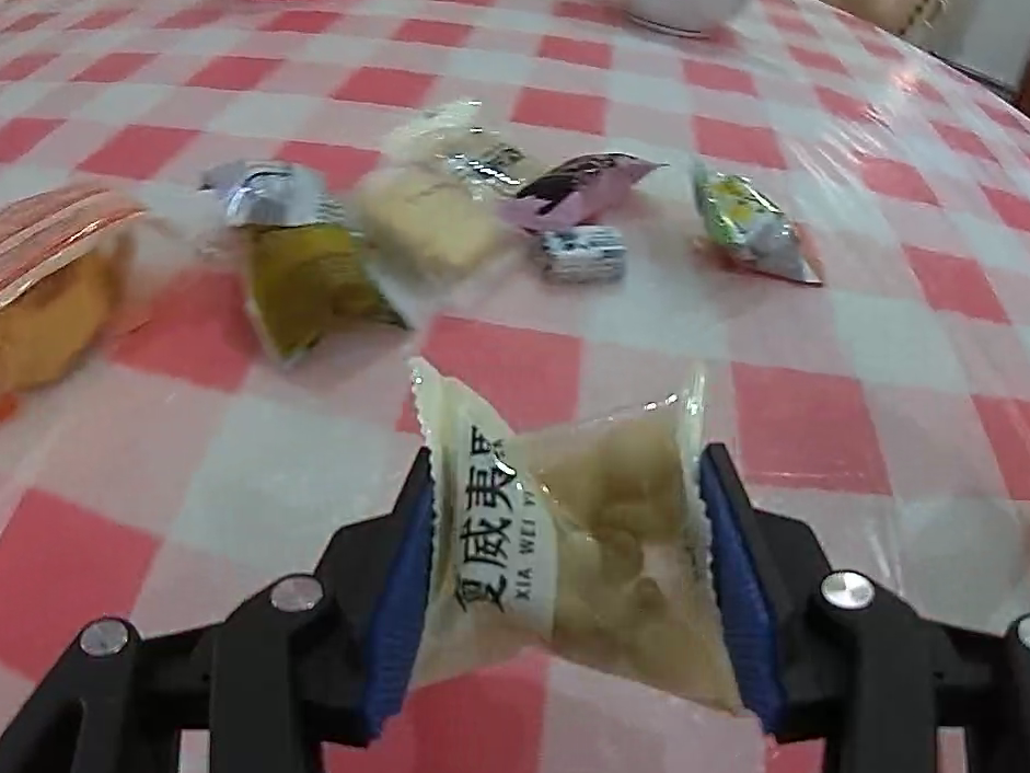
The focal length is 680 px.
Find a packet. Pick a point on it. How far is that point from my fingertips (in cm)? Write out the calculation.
Where the fingertips would meet: at (574, 475), depth: about 13.1 cm
Packet: at (744, 223), depth: about 27.5 cm
Ahead = object depth - fingertip depth = 27.5 - 13.1 = 14.4 cm
Right of the fingertips: about 7.1 cm
Down from the fingertips: about -6.6 cm
Straight-line distance = sqrt(ahead^2 + right^2 + down^2) = sqrt(14.4^2 + 7.1^2 + (-6.6)^2) = 17.4 cm
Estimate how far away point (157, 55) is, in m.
0.41
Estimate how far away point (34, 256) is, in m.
0.16
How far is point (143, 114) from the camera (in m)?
0.34
